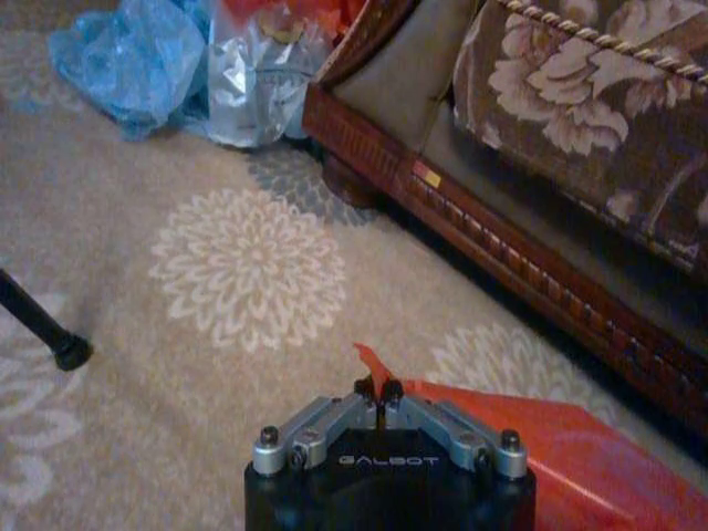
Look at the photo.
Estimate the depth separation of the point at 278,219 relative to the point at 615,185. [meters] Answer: 0.232 meters.
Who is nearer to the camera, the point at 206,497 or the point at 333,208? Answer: The point at 206,497.
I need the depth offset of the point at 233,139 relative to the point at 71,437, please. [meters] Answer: 0.419 meters.
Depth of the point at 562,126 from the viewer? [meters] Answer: 0.501 meters.
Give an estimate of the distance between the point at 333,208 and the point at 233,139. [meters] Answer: 0.247 meters.
